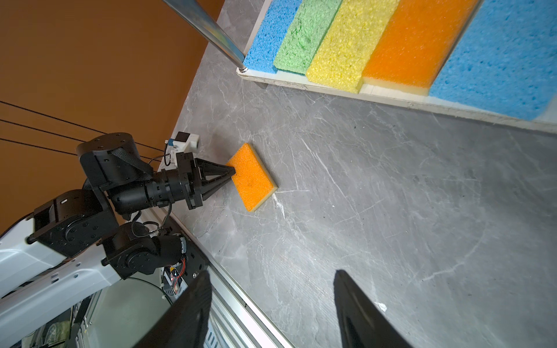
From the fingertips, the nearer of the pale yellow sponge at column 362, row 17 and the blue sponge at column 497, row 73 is the blue sponge.
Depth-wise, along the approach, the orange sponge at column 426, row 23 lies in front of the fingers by 18 centimeters.
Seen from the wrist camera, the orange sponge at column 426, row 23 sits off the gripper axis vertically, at 12 centimeters up.
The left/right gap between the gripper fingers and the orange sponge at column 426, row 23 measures 16 centimeters to the right.
